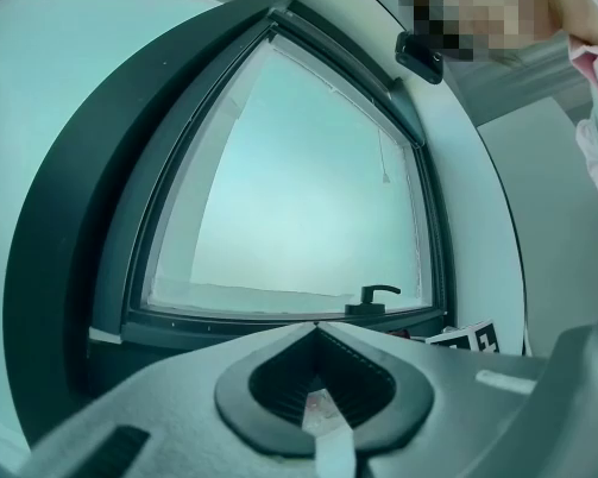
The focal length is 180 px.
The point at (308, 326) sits 10.0cm from the camera.
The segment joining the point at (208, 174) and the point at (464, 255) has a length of 84.1cm.
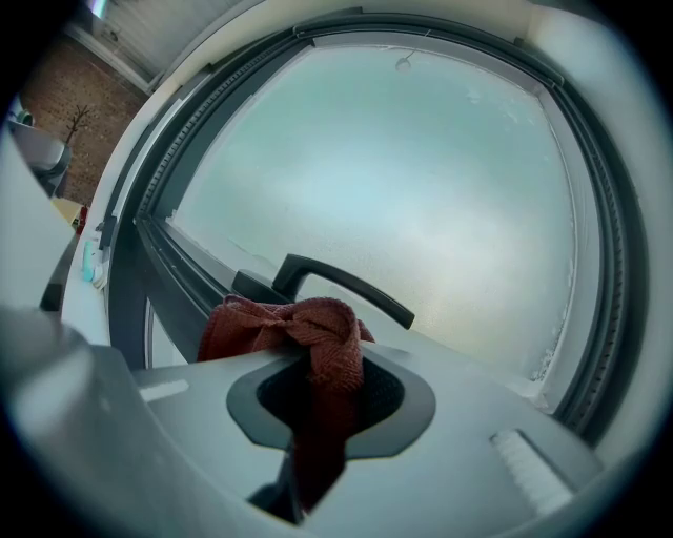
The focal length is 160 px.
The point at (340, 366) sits 7.0cm from the camera.
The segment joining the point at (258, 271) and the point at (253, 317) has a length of 11.4cm.
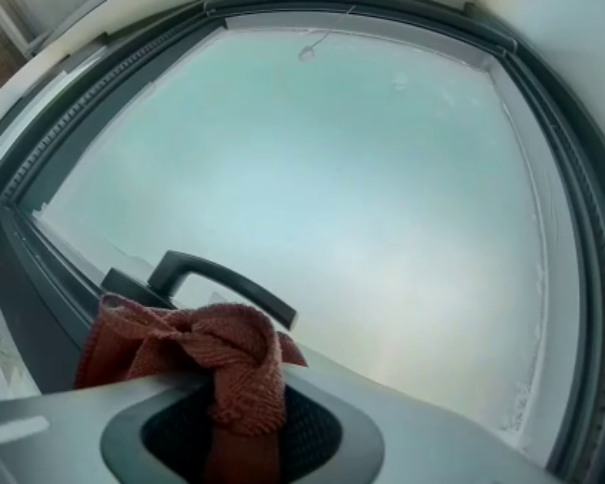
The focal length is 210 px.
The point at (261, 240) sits 20.3cm from the camera.
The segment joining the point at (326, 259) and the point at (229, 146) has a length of 19.2cm.
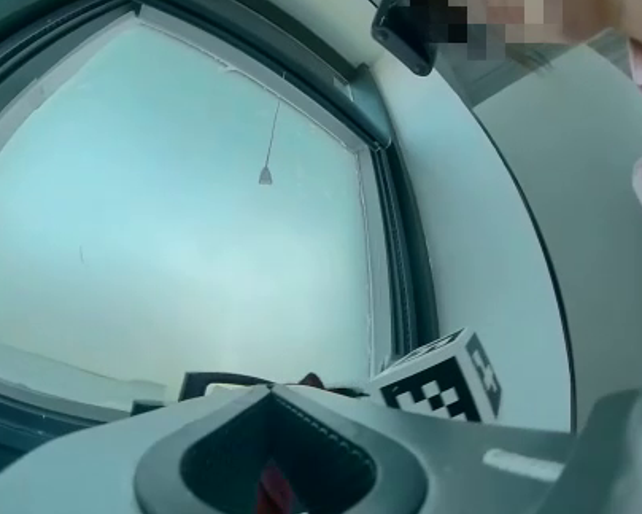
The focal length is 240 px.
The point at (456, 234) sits 56.8cm from the camera.
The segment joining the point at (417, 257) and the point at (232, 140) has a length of 47.2cm.
